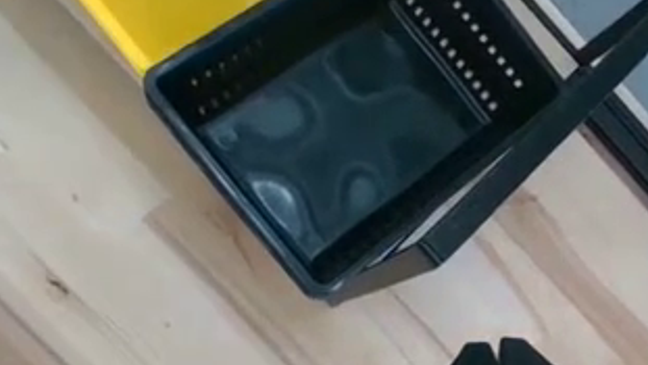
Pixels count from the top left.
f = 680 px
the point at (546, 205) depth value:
414 millimetres.
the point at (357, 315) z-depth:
380 millimetres.
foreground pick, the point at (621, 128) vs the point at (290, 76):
The point at (290, 76).
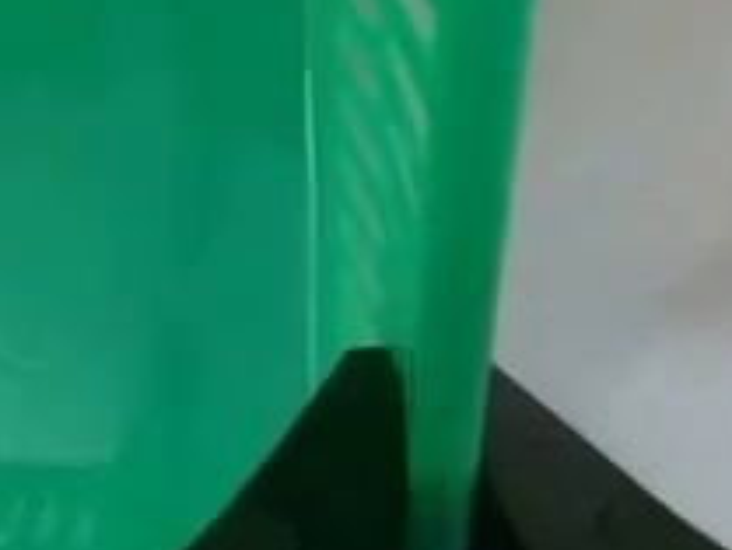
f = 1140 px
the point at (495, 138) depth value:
72 millimetres.
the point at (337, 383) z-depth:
93 millimetres.
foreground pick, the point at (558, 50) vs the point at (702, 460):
The point at (558, 50).
